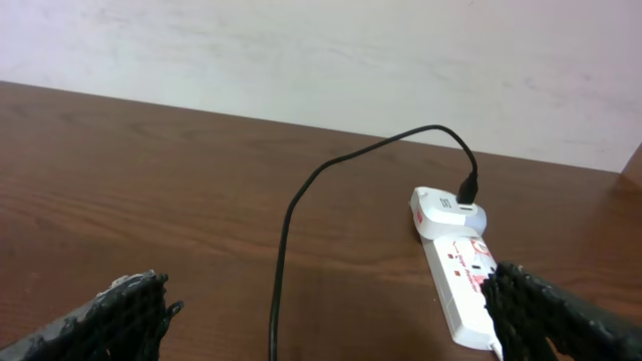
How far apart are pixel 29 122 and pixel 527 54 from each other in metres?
0.788

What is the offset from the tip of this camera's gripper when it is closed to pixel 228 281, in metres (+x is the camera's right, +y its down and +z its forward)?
(-0.080, 0.056, 0.195)

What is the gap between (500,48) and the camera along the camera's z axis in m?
0.520

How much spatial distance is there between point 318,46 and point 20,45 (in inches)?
20.59

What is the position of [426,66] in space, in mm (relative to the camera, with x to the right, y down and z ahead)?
(182, -188, 542)

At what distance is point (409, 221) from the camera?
39.4 cm

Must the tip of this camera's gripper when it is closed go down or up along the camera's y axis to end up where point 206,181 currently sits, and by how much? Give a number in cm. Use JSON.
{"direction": "up", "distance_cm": 3.2}

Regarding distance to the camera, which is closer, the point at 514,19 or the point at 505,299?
the point at 505,299

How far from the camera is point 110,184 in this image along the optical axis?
389mm

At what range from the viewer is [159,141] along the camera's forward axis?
19.20 inches

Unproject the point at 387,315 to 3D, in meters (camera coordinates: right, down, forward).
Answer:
(0.060, 0.118, 0.280)

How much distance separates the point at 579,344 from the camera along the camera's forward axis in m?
0.061

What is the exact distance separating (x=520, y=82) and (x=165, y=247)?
58.5 cm

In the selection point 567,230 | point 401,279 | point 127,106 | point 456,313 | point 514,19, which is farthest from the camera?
point 127,106

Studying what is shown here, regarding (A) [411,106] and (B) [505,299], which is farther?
(A) [411,106]

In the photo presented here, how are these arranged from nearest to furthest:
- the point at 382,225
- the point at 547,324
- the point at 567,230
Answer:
the point at 547,324 < the point at 382,225 < the point at 567,230

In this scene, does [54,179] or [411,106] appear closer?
[54,179]

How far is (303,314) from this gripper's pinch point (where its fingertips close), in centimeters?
19.3

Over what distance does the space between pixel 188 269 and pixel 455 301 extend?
238mm

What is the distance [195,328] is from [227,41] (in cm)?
45.3

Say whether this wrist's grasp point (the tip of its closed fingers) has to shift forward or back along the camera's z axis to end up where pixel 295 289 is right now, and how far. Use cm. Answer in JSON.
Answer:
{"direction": "forward", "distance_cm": 19.7}

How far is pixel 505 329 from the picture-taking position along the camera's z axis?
0.081 metres

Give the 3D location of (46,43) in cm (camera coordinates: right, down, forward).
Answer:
(-47.2, -23.5, 56.1)

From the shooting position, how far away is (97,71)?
579 mm

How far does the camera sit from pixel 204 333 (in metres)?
0.247

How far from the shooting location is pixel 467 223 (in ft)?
1.050

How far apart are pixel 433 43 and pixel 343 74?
0.153 meters
